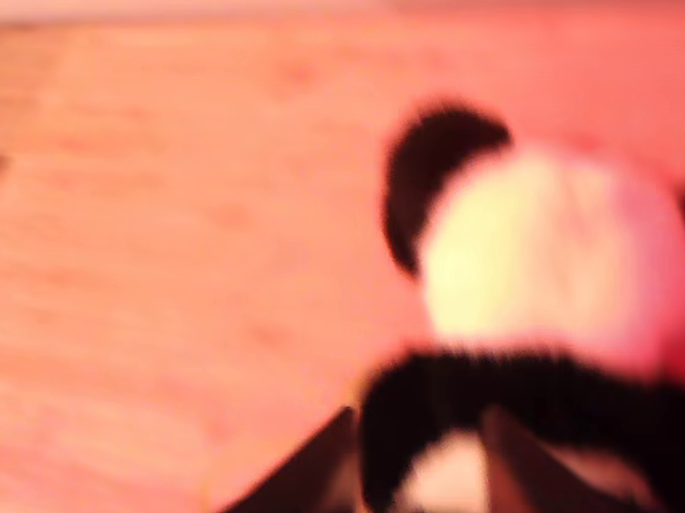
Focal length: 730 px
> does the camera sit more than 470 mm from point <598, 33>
nope
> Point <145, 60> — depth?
402 mm or so.
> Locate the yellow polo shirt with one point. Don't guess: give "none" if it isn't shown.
none
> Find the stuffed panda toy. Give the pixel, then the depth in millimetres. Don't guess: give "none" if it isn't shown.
<561, 257>, 192 mm
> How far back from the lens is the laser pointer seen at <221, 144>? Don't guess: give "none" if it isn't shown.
none
